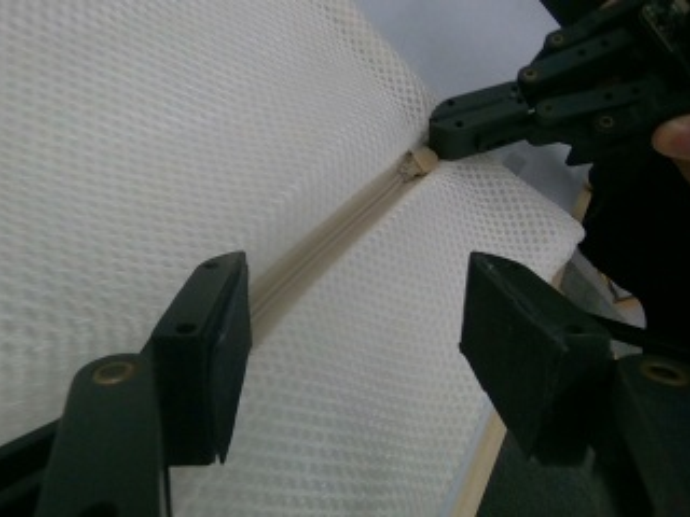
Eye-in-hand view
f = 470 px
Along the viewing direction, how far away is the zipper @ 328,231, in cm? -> 19 centimeters, roughly.
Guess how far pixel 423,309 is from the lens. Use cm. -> 20 centimeters.
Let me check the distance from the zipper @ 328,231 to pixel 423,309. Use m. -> Around 0.05 meters.
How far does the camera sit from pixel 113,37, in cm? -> Approximately 16 centimeters.
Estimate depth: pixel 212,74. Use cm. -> Estimated at 19 centimeters.
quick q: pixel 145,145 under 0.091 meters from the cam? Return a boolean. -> False
